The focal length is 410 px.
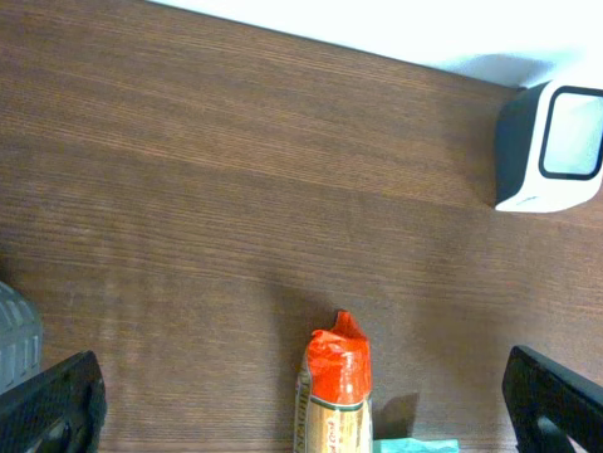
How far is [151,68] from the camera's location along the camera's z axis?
39.0 cm

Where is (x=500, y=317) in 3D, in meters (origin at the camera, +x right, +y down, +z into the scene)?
(0.215, 0.098, 0.435)

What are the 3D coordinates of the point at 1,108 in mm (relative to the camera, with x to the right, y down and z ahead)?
(-263, -103, 358)

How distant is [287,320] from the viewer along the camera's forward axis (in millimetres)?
388

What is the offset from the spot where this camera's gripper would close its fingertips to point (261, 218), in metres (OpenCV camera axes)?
(-0.038, -0.042, 0.300)

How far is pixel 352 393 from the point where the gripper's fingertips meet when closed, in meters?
0.261

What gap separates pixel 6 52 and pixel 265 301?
323mm

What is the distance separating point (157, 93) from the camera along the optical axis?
0.388 meters

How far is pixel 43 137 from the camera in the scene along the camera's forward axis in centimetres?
36.3

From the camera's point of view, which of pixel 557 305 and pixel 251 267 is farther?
pixel 557 305

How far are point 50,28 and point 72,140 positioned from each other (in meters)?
0.108

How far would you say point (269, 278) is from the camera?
390 mm

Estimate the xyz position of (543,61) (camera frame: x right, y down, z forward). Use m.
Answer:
(0.253, -0.173, 0.419)

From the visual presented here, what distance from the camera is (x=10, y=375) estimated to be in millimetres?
271

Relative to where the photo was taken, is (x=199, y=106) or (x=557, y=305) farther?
(x=557, y=305)

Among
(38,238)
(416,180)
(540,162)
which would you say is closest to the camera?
(38,238)

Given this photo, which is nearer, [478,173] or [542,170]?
[542,170]

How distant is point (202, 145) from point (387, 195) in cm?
19.2

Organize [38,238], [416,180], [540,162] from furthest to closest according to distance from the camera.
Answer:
[416,180], [540,162], [38,238]

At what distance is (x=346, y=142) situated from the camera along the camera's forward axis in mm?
422

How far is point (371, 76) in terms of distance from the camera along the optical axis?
0.437 m

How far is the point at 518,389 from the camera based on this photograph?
8.6 centimetres

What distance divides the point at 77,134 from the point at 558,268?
1.705 feet

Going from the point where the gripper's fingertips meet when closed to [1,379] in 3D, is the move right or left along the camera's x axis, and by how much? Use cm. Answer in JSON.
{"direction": "left", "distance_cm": 18.9}

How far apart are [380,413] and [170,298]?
0.229 metres

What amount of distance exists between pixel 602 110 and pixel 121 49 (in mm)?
463

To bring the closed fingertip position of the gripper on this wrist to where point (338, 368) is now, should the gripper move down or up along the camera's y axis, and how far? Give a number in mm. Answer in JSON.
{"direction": "down", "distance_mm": 81}
